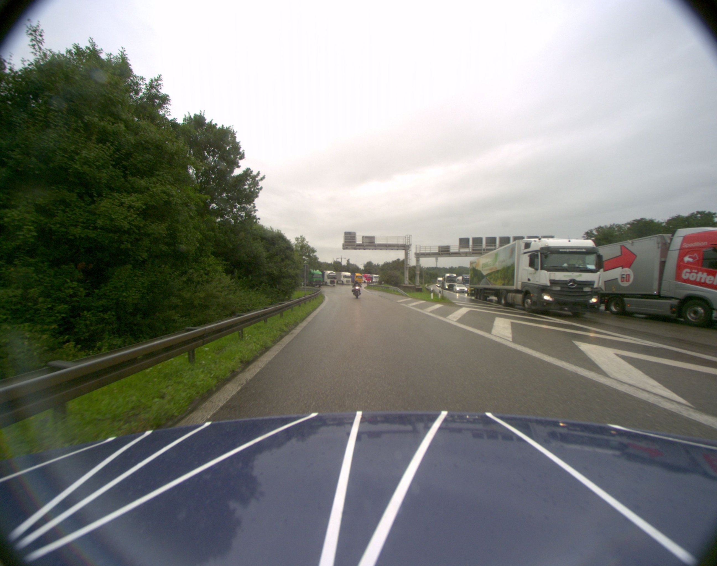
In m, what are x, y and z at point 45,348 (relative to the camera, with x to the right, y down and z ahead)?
(-6.34, 1.26, 5.08)

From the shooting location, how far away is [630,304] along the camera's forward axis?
1256 cm

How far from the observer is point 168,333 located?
11448mm

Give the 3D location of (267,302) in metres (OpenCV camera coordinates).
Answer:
(-6.73, 1.19, 18.31)

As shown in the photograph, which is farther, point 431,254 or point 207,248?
point 431,254

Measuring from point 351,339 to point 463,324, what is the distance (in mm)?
4045

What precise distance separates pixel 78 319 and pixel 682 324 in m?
20.2

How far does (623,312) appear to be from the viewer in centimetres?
1340

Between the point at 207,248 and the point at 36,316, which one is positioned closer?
the point at 36,316

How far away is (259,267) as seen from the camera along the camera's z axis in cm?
2049

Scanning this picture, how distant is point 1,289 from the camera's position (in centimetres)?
546

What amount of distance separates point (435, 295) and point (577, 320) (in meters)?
13.0

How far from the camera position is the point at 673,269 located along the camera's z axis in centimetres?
1058

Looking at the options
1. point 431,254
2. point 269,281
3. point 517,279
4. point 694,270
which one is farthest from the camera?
point 431,254

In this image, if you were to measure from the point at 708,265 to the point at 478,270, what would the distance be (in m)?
14.4

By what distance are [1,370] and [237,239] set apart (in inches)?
421

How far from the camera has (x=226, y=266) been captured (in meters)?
17.4

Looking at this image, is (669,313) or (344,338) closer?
(344,338)

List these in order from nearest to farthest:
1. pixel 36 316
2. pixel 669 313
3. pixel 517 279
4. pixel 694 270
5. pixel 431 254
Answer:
pixel 36 316 → pixel 694 270 → pixel 669 313 → pixel 517 279 → pixel 431 254

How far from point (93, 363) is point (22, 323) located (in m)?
1.99

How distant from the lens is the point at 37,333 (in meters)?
5.68

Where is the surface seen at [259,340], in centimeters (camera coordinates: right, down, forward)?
(-275, 149, 689)

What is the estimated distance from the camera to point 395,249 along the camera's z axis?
33798 millimetres
